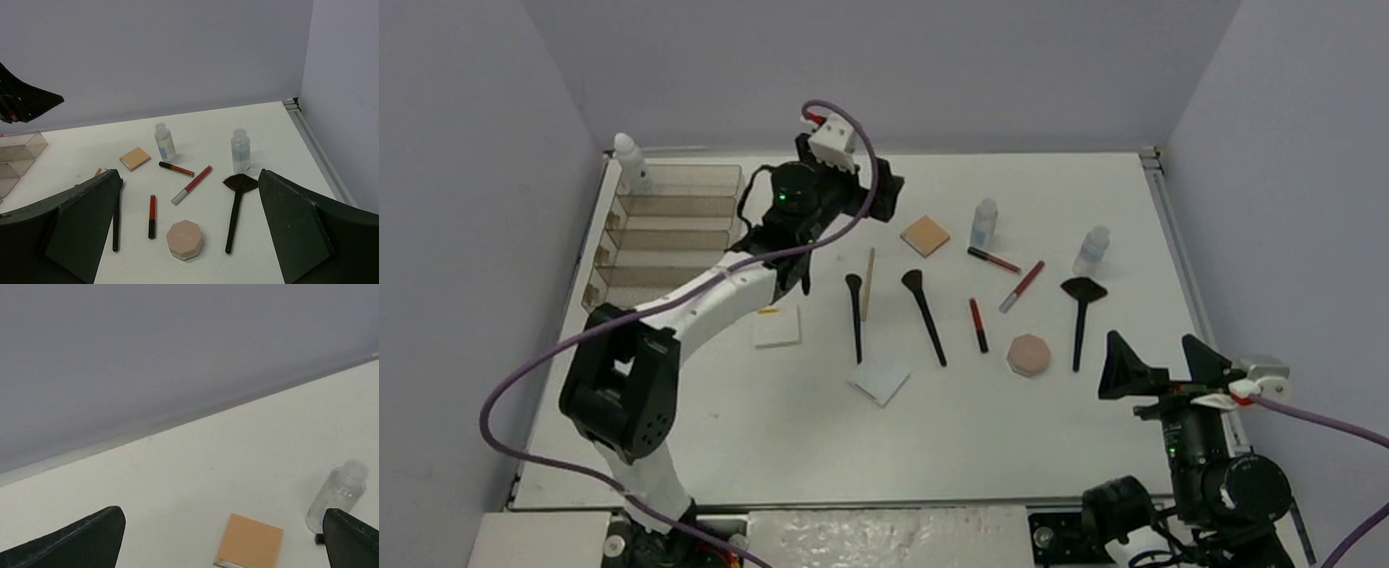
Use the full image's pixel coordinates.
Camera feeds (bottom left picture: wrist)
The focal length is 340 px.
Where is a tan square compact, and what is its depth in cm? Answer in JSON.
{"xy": [249, 547], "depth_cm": 39.1}
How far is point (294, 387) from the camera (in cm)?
59.1
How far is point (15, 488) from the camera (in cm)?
40.9
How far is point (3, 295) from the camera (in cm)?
29.5
